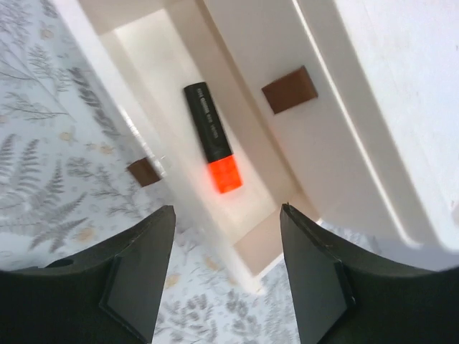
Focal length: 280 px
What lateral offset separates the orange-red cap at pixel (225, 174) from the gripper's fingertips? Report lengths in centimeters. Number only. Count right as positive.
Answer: -0.3
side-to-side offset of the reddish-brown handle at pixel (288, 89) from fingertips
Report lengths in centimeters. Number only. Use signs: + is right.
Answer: 3.8
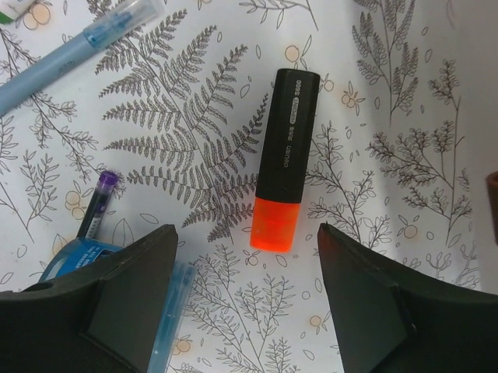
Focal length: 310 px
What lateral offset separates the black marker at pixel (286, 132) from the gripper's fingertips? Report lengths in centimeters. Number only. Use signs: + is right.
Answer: 2.2
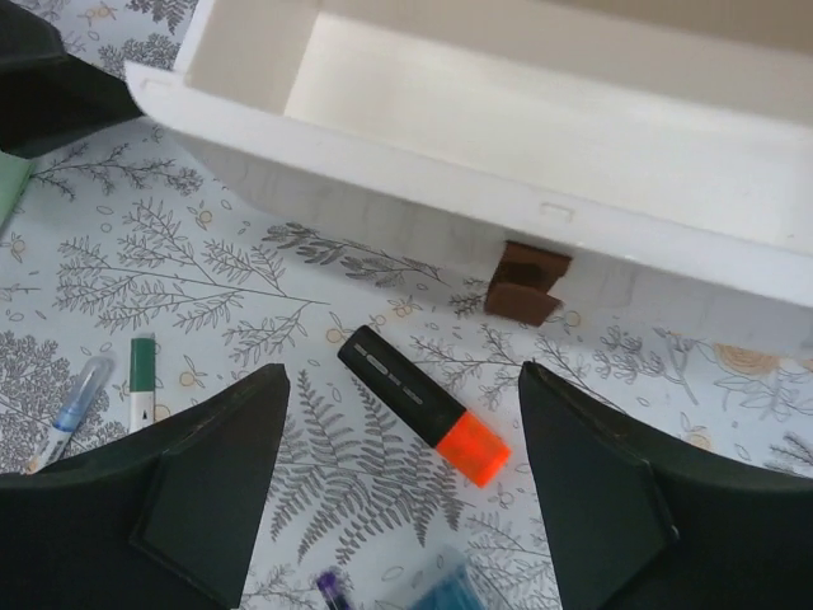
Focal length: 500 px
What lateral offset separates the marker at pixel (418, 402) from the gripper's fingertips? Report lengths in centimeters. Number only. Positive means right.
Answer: 0.7
